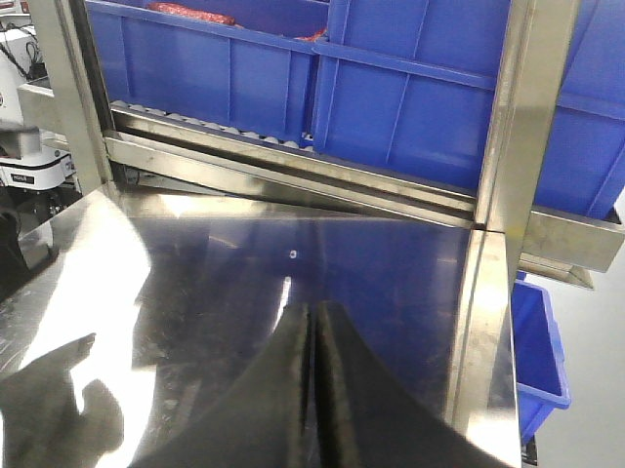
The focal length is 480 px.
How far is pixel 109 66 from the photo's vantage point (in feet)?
2.76

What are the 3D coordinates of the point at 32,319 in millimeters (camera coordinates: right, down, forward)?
(-285, 104, 496)

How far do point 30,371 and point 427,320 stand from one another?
0.38 metres

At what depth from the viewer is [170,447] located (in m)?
0.06

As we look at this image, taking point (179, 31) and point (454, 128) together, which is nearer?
point (454, 128)

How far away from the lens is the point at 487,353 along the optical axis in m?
0.46

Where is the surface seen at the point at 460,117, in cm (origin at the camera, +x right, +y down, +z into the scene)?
(20.4, -13.9, 67.3)

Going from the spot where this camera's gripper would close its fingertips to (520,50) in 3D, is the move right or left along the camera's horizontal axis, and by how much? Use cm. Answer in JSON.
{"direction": "right", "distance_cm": 22.4}

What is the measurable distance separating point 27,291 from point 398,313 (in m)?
0.41

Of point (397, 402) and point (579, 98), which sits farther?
point (579, 98)

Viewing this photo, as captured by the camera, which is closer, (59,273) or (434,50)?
(59,273)

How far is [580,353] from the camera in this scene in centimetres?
141.1

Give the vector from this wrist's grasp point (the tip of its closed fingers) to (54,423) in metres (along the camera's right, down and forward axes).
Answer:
(-0.210, 0.138, 0.275)

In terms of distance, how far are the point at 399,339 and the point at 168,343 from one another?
8.85 inches

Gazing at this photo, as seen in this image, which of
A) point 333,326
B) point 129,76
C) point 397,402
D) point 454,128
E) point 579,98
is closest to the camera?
point 397,402

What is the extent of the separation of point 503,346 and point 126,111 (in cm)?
65.4

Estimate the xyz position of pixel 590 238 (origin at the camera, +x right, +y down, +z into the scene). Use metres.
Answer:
(0.373, 0.028, 0.657)

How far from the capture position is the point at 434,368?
1.458 feet

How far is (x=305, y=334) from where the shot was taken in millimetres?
99

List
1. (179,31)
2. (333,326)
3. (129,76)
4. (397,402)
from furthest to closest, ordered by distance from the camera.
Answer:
(129,76)
(179,31)
(333,326)
(397,402)

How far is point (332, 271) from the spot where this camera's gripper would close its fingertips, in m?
0.45

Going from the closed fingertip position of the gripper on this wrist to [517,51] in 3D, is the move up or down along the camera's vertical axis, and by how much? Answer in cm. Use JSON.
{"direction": "up", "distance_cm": 21.1}

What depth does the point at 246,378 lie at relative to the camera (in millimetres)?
82

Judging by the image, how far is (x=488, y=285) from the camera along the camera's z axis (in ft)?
1.79

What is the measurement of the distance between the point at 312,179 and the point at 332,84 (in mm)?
143

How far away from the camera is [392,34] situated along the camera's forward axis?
65.0 cm

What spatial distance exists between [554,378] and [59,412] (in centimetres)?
87.9
